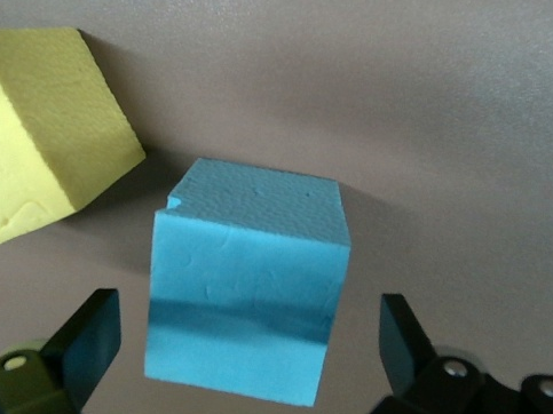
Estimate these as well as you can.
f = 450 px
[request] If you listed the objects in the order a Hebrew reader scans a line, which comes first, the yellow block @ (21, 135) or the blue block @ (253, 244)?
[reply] The blue block
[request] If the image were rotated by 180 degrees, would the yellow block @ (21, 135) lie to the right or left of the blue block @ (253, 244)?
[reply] Right
